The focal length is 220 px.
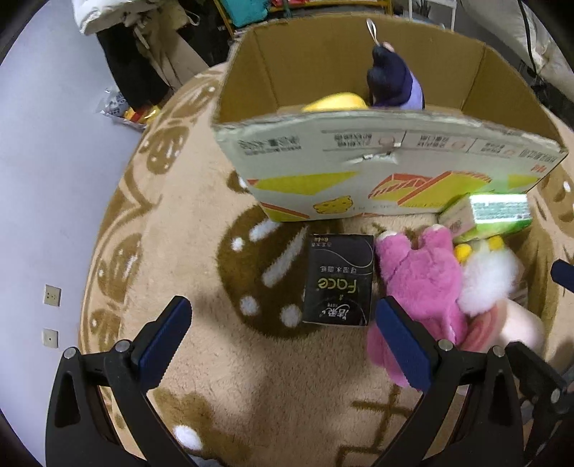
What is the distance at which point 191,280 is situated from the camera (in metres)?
0.191

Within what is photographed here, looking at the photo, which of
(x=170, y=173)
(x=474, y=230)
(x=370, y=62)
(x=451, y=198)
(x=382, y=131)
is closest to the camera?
(x=382, y=131)

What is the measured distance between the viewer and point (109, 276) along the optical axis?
0.230 m

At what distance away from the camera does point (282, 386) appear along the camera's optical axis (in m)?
0.146

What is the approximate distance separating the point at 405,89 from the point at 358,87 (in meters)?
0.090

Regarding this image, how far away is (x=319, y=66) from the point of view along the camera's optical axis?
0.544ft

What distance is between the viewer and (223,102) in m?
0.091

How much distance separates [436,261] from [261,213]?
0.471 feet

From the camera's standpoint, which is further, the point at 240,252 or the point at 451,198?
the point at 240,252

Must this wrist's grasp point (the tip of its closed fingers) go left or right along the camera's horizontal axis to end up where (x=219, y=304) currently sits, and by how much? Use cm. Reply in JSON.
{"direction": "left", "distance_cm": 5.5}

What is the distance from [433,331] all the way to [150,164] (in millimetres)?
382

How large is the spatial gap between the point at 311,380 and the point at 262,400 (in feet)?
0.148

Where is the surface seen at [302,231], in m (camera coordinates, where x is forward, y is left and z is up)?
(0.181, -0.016, 0.002)

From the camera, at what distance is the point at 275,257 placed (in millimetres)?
179

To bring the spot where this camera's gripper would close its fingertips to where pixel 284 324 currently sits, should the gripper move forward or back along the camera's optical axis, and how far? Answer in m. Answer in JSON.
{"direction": "forward", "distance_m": 0.032}

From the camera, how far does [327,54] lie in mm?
151

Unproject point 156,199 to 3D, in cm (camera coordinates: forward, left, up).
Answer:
(24.8, 16.3, 4.5)

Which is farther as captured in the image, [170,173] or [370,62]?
[170,173]

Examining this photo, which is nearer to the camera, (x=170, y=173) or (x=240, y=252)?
(x=240, y=252)

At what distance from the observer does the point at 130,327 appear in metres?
0.191

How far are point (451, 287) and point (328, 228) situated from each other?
4.15 inches

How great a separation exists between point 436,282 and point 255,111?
0.170 metres

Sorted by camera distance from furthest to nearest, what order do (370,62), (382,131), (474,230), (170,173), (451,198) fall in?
1. (170,173)
2. (370,62)
3. (451,198)
4. (474,230)
5. (382,131)

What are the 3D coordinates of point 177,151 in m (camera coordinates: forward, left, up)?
(0.266, 0.147, 0.115)

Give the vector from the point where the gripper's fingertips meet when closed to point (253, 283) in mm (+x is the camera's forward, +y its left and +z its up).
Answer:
(46, 24, -5)

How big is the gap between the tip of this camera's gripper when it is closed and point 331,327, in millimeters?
56

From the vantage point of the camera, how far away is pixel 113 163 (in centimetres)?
81.3
